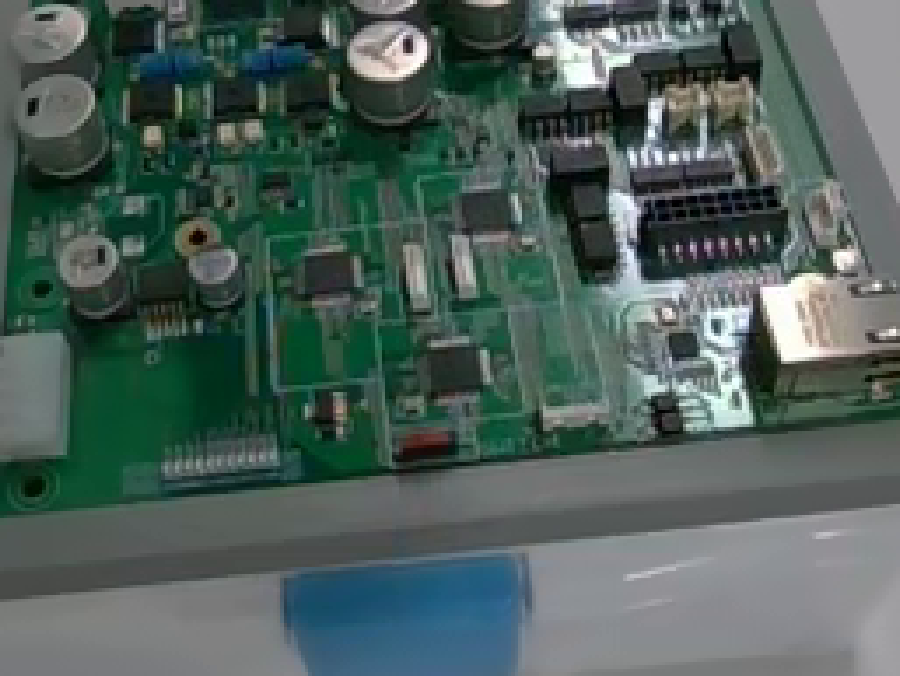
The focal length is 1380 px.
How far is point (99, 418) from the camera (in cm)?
26.3
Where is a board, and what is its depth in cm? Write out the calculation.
Location: (450, 288)
Opposite edges: (9, 242), (824, 155)
Size in the image = sqrt((824 - 9)**2 + (242 - 155)**2) = 820 px
Actual size ~ 17.0 cm
Depth = focal length * actual size / size in the image = 1380 * 17.0 / 820 = 28.6 cm
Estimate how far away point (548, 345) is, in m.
0.26
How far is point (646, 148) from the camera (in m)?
0.29
